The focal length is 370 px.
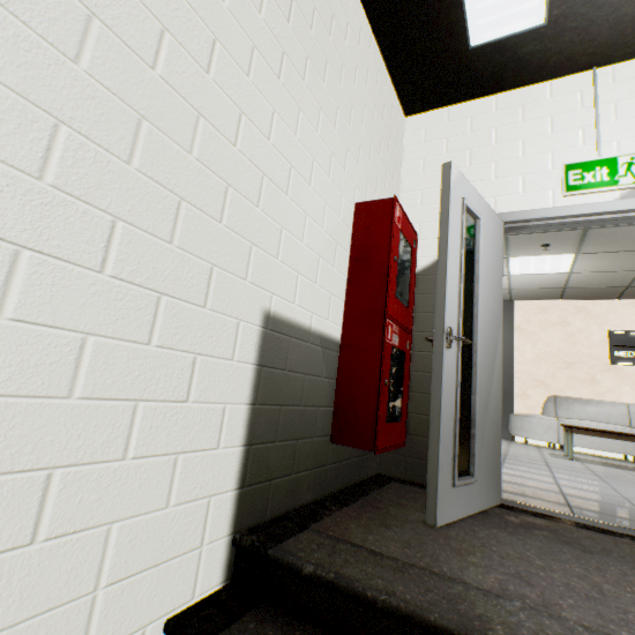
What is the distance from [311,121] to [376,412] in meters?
1.68

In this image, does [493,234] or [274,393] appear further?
[493,234]

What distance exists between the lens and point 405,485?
2.80m

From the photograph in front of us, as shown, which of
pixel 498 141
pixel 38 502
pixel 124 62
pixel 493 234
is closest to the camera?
pixel 38 502

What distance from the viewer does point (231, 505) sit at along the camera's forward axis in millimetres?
1487

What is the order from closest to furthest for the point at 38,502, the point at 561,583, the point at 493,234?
the point at 38,502
the point at 561,583
the point at 493,234

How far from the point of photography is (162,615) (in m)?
1.20

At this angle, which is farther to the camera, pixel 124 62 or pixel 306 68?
pixel 306 68

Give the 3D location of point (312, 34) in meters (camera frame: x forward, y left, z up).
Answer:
(1.98, 0.03, 1.58)

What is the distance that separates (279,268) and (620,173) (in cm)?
268

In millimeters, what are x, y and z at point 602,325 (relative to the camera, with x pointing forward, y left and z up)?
(8470, -6200, -134)

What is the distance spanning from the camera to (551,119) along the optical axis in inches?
121

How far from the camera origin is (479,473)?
2390 mm

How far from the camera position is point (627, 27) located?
2.64 metres

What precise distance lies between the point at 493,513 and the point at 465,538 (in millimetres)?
660

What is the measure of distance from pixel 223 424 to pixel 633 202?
310 cm

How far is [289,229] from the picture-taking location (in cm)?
182

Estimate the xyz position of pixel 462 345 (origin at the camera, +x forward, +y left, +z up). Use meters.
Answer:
(2.35, -0.89, -0.17)

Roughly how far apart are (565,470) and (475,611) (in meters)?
4.59

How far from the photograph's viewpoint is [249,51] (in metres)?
1.51

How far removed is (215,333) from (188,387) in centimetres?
22

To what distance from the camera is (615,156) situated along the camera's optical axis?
109 inches
